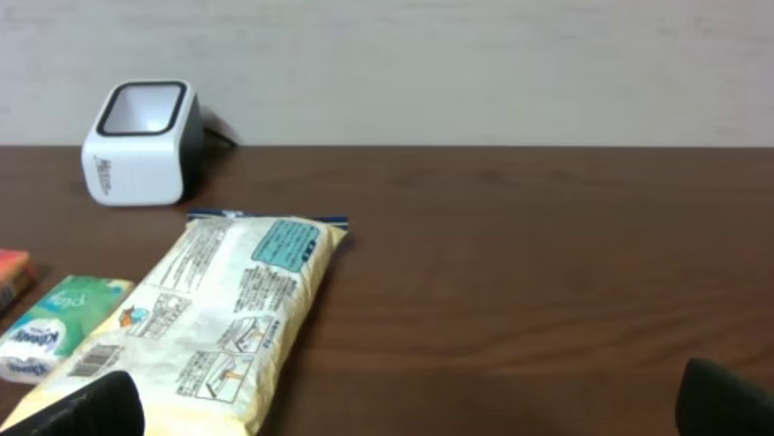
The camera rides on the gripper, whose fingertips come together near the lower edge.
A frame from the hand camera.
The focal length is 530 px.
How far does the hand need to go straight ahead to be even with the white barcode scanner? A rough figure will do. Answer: 38 cm
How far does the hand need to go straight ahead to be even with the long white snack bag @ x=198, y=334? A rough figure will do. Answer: 17 cm
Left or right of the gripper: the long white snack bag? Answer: left
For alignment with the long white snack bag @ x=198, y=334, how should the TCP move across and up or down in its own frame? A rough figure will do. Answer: 11 cm left and 11 cm down
